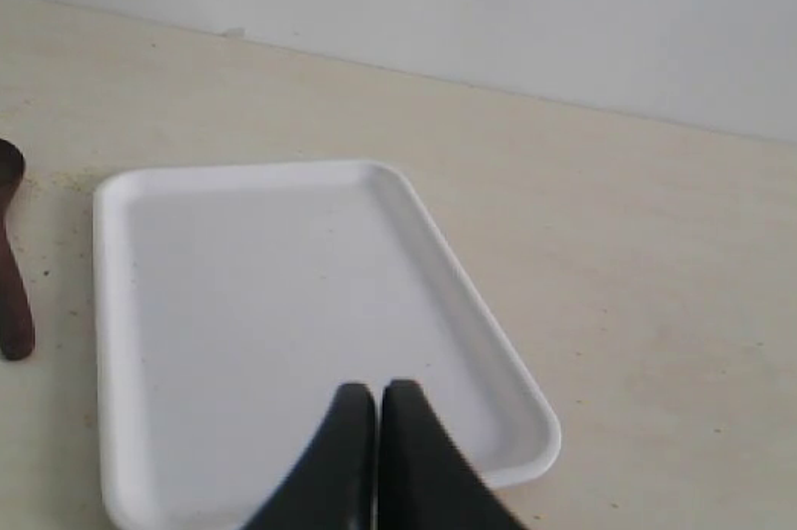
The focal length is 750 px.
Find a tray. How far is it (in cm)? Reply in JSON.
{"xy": [259, 285], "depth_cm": 41.4}
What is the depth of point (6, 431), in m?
0.32
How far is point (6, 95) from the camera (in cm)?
54.6
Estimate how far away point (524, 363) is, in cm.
39.5
